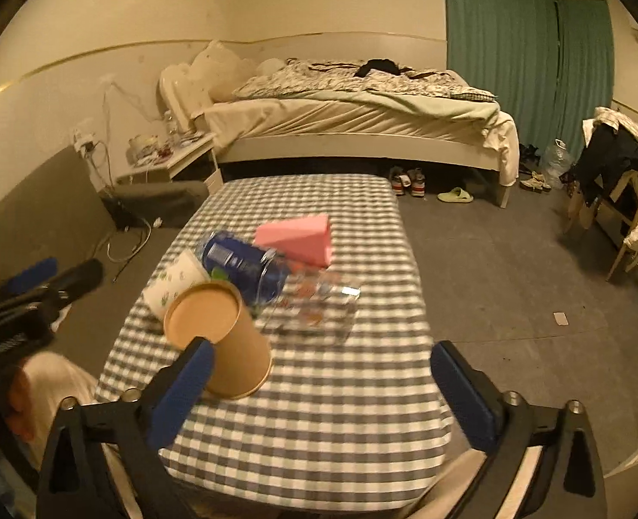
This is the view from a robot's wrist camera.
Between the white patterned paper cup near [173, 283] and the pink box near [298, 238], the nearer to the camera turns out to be the white patterned paper cup.
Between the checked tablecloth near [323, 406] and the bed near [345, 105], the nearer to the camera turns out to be the checked tablecloth.
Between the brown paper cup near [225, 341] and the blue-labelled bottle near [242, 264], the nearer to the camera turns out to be the brown paper cup.
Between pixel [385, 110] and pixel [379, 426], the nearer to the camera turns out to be pixel [379, 426].
